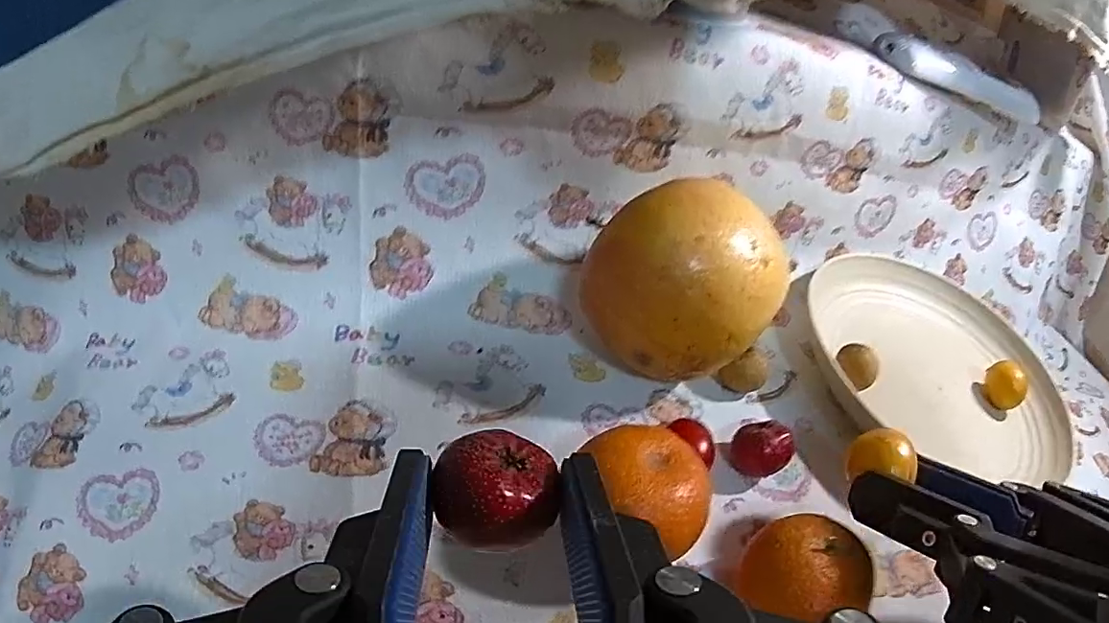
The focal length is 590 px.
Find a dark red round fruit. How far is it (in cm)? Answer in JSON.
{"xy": [494, 491], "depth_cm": 11.0}
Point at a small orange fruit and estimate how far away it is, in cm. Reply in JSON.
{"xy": [654, 478], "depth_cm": 16.9}
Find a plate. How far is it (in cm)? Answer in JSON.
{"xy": [932, 335], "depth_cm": 29.3}
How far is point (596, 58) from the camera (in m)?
0.23
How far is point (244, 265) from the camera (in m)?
0.26
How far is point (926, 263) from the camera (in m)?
0.34
